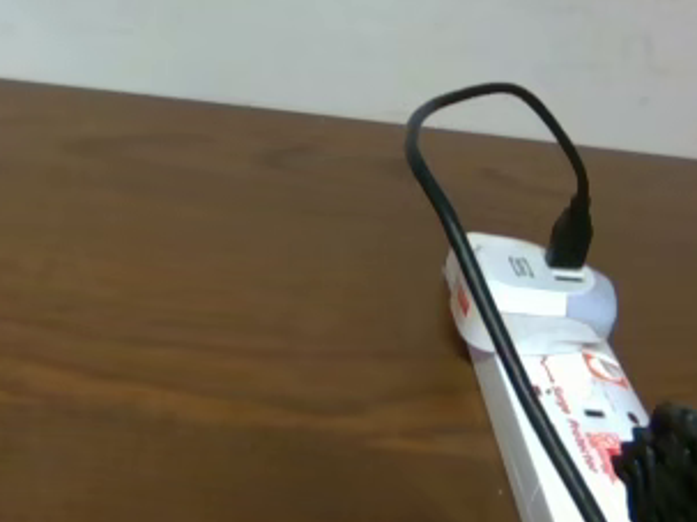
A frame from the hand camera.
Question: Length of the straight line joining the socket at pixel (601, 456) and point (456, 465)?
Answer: They're about 0.057 m apart.

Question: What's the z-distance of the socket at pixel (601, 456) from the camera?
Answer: It's 0.318 m away.

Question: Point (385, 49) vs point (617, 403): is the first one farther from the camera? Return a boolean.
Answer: True

